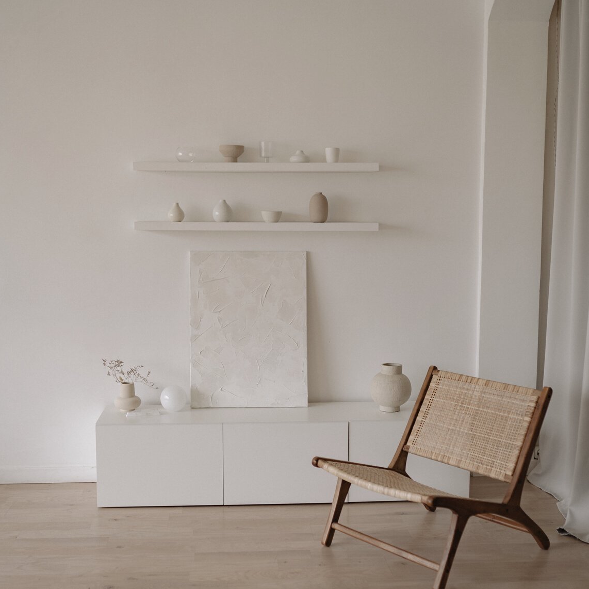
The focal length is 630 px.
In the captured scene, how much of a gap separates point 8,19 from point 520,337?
3.09 metres

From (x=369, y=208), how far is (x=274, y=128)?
2.14 feet

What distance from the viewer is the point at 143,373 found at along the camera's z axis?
335cm

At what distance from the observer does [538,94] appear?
326cm

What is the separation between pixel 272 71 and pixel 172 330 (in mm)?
1449

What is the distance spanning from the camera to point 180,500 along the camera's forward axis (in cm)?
302

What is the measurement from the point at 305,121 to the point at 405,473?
1821mm

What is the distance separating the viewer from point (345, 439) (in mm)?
3057

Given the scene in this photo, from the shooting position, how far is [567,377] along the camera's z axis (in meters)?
3.03

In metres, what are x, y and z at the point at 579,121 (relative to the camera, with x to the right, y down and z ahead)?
(1.30, -0.79, 2.87)

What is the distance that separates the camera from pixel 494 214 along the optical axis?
332 cm

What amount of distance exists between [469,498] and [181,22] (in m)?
2.61

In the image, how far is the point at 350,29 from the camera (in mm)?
3253

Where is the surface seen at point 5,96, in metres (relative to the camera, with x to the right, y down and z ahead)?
(-1.45, -1.00, 3.18)

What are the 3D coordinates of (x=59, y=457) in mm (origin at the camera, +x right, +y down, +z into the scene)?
(-1252, 868, 3342)

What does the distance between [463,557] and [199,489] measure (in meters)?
1.24

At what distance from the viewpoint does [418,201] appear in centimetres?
335

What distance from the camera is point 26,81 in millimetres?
3177
